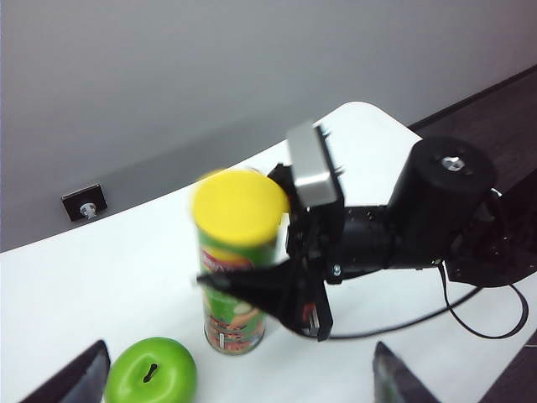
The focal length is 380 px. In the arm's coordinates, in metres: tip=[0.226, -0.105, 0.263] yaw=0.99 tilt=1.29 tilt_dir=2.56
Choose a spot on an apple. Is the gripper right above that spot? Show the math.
Apple: at (152, 373)
Going straight down, the gripper lands: below the picture
Gap right in the picture ≈ -0.093 m
Gap up in the picture ≈ 0.090 m
Picture right, in the arm's axes = (cos(yaw), sin(yaw)) = (cos(0.99), sin(0.99)) = (0.549, 0.836)
Picture up, in the arm's axes = (-sin(yaw), cos(yaw)) = (-0.836, 0.549)
Move = gap right × picture right + gap up × picture up = -0.093 × (0.549, 0.836) + 0.090 × (-0.836, 0.549) = (-0.126, -0.028) m
Target = tip + move = (0.226, -0.105) + (-0.126, -0.028) = (0.100, -0.133) m
Length of the move = √((-0.126)² + (-0.028)²) = 0.129 m
Lined up (within 0.02 m)? 0.129 ≥ 0.02, so no
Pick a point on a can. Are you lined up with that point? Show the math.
Can: at (236, 315)
Going straight down, the gripper lands: below the picture
Gap right in the picture ≈ -0.020 m
Gap up in the picture ≈ 0.123 m
Picture right, in the arm's axes = (cos(yaw), sin(yaw)) = (cos(0.99), sin(0.99)) = (0.549, 0.836)
Picture up, in the arm's axes = (-sin(yaw), cos(yaw)) = (-0.836, 0.549)
Move = gap right × picture right + gap up × picture up = -0.020 × (0.549, 0.836) + 0.123 × (-0.836, 0.549) = (-0.114, 0.051) m
Target = tip + move = (0.226, -0.105) + (-0.114, 0.051) = (0.112, -0.054) m
Length of the move = √((-0.114)² + 0.051²) = 0.125 m
Lined up (within 0.02 m)? 0.125 ≥ 0.02, so no
